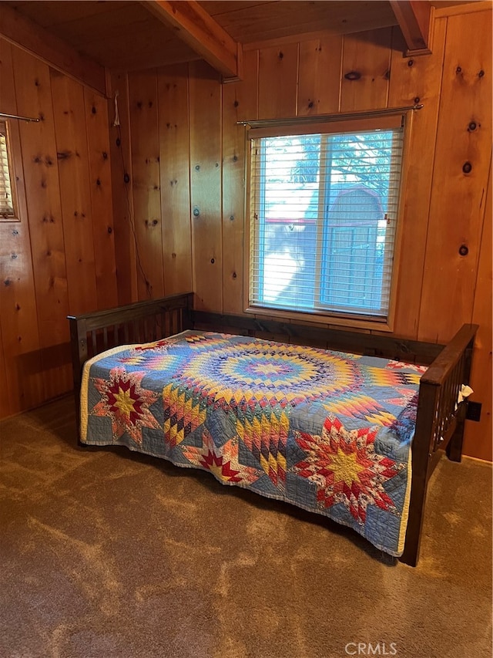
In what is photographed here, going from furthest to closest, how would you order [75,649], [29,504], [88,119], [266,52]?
[88,119] → [266,52] → [29,504] → [75,649]

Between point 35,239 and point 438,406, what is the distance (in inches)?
100.0

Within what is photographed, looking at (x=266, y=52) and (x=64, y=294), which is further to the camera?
(x=64, y=294)

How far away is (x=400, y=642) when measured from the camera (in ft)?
4.59

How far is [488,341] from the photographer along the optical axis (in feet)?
7.64

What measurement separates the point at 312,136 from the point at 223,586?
7.40ft

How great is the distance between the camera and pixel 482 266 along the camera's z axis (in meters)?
2.29

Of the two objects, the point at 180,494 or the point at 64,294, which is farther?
the point at 64,294

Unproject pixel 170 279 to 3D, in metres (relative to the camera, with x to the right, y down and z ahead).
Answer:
(-0.54, -0.35, 3.29)

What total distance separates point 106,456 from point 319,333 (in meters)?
1.38

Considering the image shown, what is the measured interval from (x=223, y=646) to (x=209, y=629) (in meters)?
0.07

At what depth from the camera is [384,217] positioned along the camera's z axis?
2494 millimetres

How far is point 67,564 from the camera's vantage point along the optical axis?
170 cm

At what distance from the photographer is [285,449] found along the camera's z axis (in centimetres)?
191

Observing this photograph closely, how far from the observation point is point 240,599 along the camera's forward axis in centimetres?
155

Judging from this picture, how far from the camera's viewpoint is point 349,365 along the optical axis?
2.46 metres

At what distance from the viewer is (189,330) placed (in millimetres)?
3191

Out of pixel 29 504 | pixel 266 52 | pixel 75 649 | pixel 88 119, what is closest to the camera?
pixel 75 649

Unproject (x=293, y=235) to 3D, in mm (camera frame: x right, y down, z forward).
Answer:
(285, -560, 2775)

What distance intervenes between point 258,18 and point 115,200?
61.8 inches

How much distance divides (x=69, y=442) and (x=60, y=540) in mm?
863

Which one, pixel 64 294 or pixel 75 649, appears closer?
pixel 75 649

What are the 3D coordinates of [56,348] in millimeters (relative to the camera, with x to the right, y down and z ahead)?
(-1309, 133, 3184)
